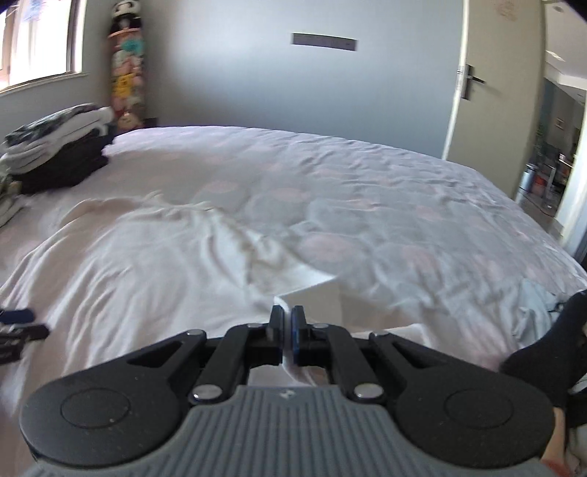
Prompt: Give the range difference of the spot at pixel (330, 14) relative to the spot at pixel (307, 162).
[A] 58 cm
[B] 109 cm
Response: A

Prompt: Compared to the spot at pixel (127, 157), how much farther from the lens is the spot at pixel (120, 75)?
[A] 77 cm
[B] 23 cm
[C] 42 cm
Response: A

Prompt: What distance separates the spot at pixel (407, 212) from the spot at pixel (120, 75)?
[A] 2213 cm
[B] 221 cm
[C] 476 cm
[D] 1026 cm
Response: B

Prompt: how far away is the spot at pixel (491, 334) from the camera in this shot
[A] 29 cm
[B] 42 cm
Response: A

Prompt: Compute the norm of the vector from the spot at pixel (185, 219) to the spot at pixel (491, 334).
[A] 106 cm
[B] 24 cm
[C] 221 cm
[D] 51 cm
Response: D

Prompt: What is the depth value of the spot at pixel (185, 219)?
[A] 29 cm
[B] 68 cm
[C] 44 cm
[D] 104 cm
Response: C

